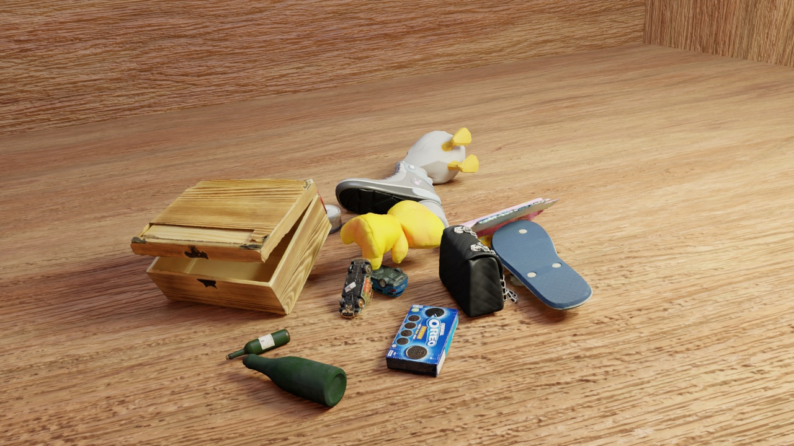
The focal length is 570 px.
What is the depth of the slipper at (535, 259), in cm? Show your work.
Edge pixels: (506, 224), (572, 308)
Physical size parallel to the image plane ~ 19.6 cm
Size in pixels = sqrt((572 - 506)**2 + (308 - 224)**2) = 107 px
Distance from the camera = focal length * physical size / size in pixels = 570 * 19.6 / 107 = 104.4 cm
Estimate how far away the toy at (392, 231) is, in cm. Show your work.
Edge pixels: (343, 243), (433, 213)
Physical size parallel to the image plane ~ 18.3 cm
Size in pixels = sqrt((433 - 343)**2 + (243 - 213)**2) = 95 px
Distance from the camera = focal length * physical size / size in pixels = 570 * 18.3 / 95 = 109.8 cm
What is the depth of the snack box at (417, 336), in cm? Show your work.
Edge pixels: (433, 306), (410, 372)
Physical size parallel to the image plane ~ 11.1 cm
Size in pixels = sqrt((433 - 410)**2 + (372 - 306)**2) = 70 px
Distance from the camera = focal length * physical size / size in pixels = 570 * 11.1 / 70 = 90.4 cm
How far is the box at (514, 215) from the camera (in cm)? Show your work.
Edge pixels: (471, 230), (557, 201)
Physical size parallel to the image plane ~ 18.6 cm
Size in pixels = sqrt((557 - 471)**2 + (230 - 201)**2) = 91 px
Distance from the camera = focal length * physical size / size in pixels = 570 * 18.6 / 91 = 116.5 cm
